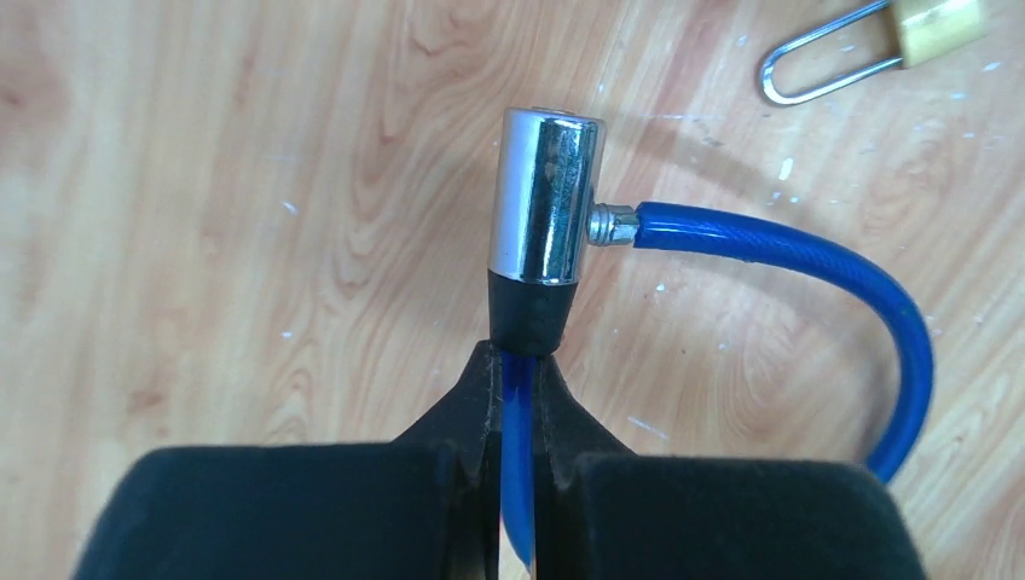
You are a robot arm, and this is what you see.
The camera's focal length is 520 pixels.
- Which way sideways should the small brass padlock move so that it sits halfway across the photo horizontally?
- left
- On the image's horizontal axis, does the chrome cylinder fall left or right of the small brass padlock?
- left
- When the small brass padlock is moved over to the chrome cylinder, does it end up farther from the camera or closer to it?
- closer
- Which direction in the image, down or up, should the small brass padlock be moved toward the chrome cylinder?
- down
- Quick check: is the chrome cylinder more than 0.45 inches wide?
- yes
